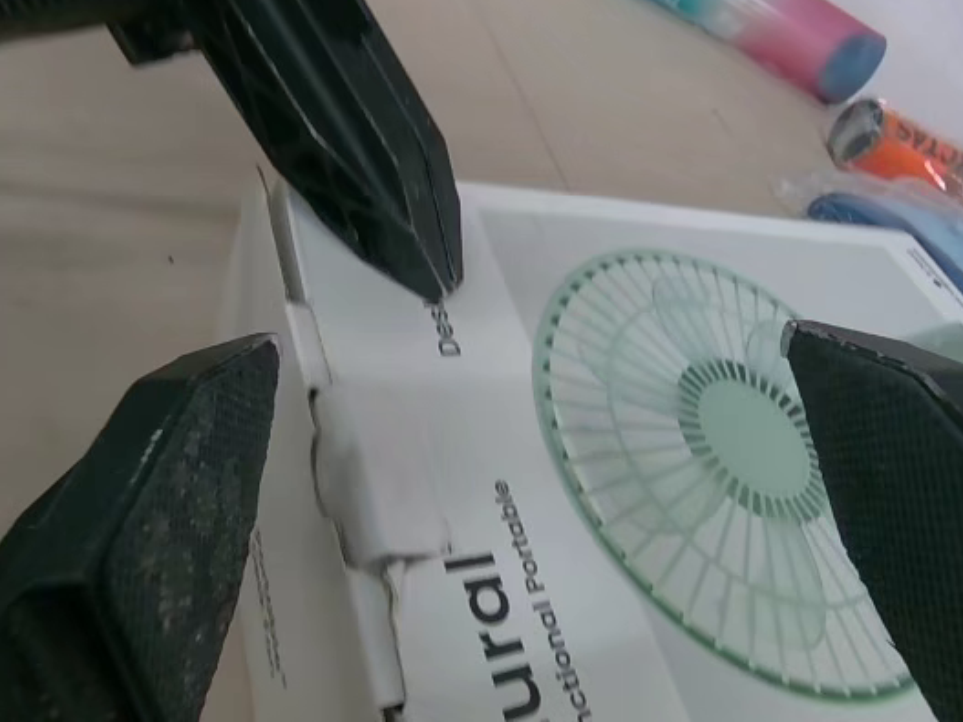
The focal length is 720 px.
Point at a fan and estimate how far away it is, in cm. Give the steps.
Position in the image: (667, 401)
Edge pixels: (631, 251), (765, 678)
Span in pixels = √((765 − 631)² + (678 − 251)²) = 448 px
Actual span ≈ 9.4 cm
Depth = focal length × actual span ÷ span in pixels = 720 × 9.4 ÷ 448 = 15.1 cm
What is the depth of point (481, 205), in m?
0.164
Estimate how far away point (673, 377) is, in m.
0.155
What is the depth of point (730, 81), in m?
0.513
